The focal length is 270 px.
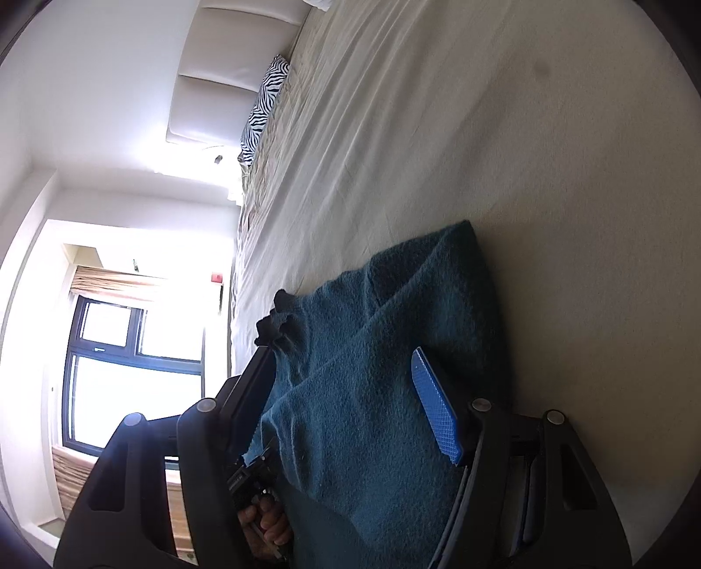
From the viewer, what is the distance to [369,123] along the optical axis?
219 millimetres

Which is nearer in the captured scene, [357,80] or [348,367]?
[348,367]

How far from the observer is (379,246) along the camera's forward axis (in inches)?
7.62

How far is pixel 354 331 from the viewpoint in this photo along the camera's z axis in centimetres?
19.5

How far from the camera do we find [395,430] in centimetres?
13.7

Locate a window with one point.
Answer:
(131,372)

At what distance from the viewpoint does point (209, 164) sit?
1748mm

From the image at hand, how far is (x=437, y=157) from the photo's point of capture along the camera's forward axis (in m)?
0.14

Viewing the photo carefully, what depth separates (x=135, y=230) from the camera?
1656mm

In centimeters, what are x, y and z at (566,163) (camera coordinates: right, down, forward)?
(8.6, -4.9, 7.4)

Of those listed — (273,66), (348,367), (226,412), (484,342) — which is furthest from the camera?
(273,66)

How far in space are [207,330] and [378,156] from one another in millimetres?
2733

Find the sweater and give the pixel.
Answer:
(386, 328)

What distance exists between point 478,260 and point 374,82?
0.729 ft

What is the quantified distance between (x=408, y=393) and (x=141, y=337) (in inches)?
115.87

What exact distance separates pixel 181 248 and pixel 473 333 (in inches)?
96.81

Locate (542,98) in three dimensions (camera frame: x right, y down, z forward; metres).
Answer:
(0.088, -0.086, 0.078)

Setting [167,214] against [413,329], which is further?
[167,214]

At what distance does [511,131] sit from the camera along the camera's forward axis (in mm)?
97
